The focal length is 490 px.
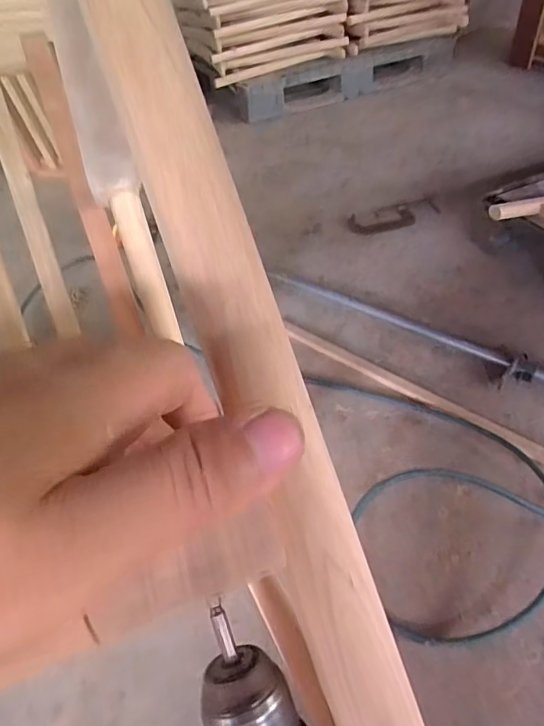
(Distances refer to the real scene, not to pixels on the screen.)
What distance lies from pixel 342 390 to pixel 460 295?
0.447 meters

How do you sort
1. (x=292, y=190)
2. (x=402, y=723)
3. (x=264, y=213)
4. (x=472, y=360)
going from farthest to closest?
(x=292, y=190) > (x=264, y=213) > (x=472, y=360) > (x=402, y=723)

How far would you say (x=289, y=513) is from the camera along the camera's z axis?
19.6 cm

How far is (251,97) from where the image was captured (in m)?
2.028

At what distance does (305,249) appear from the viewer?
4.737ft

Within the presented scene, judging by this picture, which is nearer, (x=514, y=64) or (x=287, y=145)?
(x=287, y=145)

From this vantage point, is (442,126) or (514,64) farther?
(514,64)

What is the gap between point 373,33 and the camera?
2026 mm

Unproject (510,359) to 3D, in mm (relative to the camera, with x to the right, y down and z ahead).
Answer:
(519, -7, 1063)

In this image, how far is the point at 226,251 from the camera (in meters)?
0.197

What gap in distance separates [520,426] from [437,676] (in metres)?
0.526

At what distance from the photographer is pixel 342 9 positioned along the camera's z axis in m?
1.943

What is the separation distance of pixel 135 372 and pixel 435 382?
3.445 ft

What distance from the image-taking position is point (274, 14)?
1.895 meters

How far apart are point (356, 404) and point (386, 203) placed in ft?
2.771

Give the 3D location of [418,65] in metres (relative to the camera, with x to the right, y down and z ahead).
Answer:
(0.661, -1.342, 2.198)

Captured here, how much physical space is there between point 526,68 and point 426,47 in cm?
45.0

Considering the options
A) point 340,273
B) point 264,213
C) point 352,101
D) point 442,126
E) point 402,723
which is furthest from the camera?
point 352,101

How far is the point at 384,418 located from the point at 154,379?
0.931 metres

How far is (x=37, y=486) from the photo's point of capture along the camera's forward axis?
101 mm

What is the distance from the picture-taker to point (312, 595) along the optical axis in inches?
7.74

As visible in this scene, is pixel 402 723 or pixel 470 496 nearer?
pixel 402 723

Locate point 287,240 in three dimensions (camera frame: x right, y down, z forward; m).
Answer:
(0.048, -0.367, 1.463)
